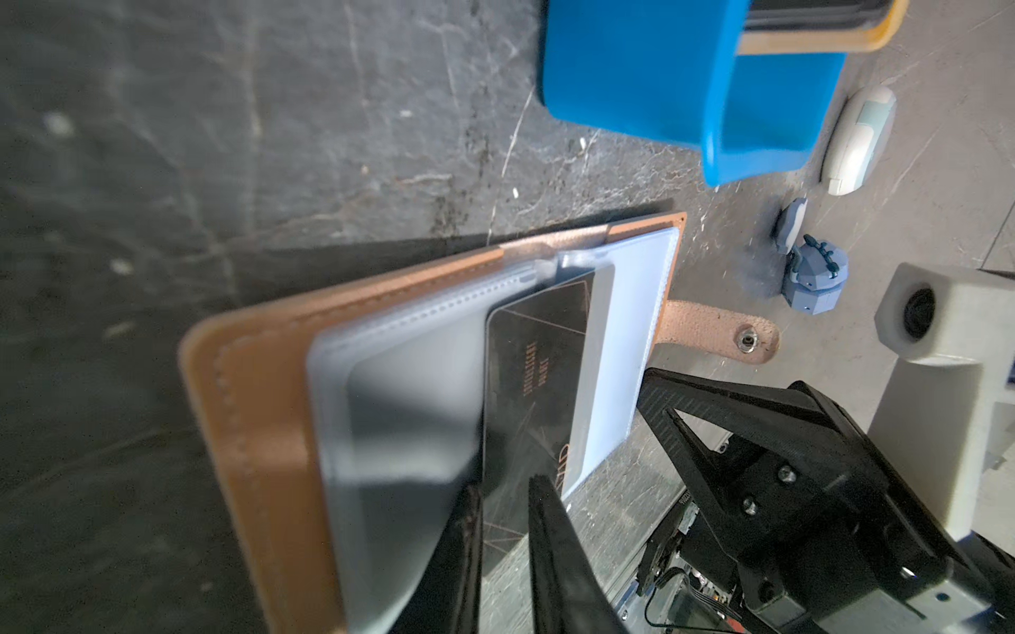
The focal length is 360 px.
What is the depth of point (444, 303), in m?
0.068
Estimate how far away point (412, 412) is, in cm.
7.0
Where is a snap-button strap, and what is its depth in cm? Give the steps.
Pixel: (714, 329)
Edges: (714, 354), (723, 309)
Size in pixels = √((723 - 714)² + (354 - 309)²) = 46 px
Real size ≈ 2.0 cm
Distance = focal length × real size / size in pixels = 360 × 2.0 / 46 = 15.7 cm
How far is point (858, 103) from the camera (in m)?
0.380
